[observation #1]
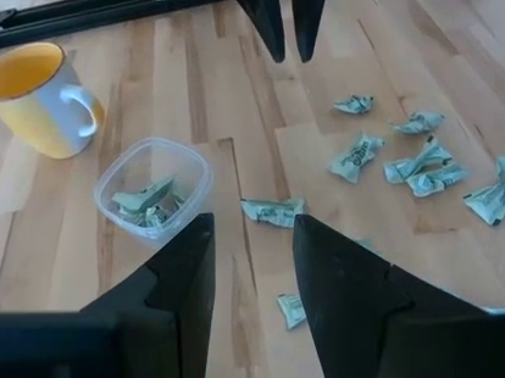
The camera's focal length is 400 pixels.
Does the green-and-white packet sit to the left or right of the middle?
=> Right.
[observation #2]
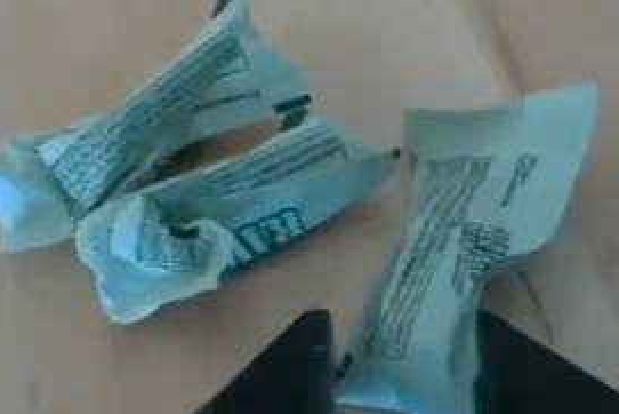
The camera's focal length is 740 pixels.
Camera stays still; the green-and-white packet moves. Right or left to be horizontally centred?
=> Left.
